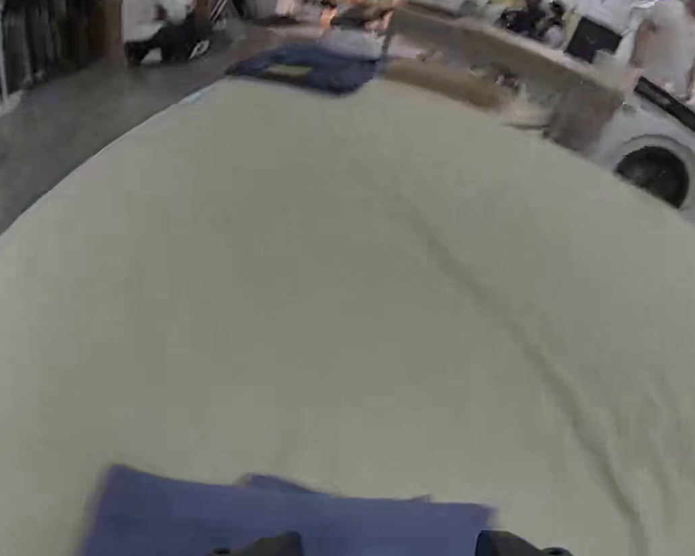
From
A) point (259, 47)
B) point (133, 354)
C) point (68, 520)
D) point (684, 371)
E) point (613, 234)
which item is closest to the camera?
point (68, 520)

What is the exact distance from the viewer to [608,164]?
48.57 inches

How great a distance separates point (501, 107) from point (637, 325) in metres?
1.34

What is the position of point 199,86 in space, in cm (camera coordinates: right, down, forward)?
(-101.3, -135.4, 239.8)

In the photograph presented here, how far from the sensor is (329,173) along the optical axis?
0.48 metres

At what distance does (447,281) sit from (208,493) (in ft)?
0.93

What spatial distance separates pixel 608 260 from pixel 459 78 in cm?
152.8

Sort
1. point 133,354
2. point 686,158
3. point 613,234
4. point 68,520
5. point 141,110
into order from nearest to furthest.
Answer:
point 68,520
point 133,354
point 613,234
point 686,158
point 141,110

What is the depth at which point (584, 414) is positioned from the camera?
0.924ft

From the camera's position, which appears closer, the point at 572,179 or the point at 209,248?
the point at 209,248

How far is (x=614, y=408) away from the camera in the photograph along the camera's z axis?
0.956 ft

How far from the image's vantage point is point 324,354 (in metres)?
0.29

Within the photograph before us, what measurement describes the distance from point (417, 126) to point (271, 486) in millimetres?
642

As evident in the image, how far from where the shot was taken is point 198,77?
2.57 meters

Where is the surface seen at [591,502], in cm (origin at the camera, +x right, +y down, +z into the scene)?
(19.1, 16.8, 22.3)

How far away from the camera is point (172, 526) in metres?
0.18

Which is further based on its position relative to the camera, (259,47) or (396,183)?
(259,47)

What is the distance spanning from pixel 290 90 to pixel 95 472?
0.70 meters

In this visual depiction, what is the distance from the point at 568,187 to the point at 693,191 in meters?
1.09

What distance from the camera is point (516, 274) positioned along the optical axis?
0.40 metres

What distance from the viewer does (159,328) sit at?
28.5cm

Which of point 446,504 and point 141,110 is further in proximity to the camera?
point 141,110

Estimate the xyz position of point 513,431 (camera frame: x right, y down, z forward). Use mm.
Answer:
(129, 116, 263)
